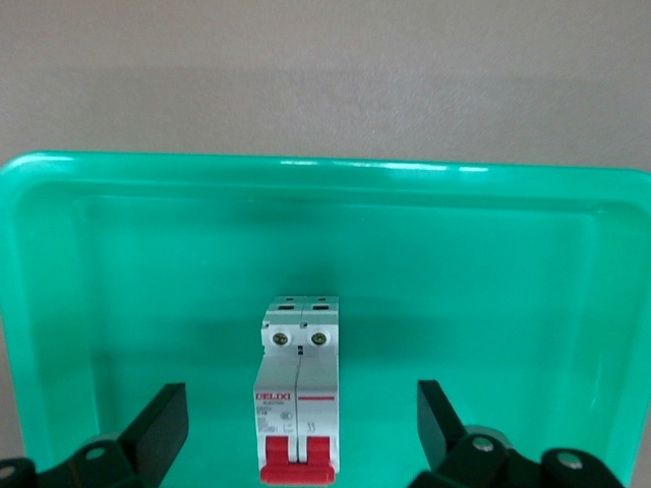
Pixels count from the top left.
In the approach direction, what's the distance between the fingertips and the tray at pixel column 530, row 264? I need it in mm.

About 54mm.

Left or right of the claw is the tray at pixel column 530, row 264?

Right.

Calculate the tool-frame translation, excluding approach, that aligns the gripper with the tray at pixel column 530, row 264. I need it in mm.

122mm right / 43mm up.

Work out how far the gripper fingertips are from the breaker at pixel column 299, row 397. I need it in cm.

About 0.3cm.

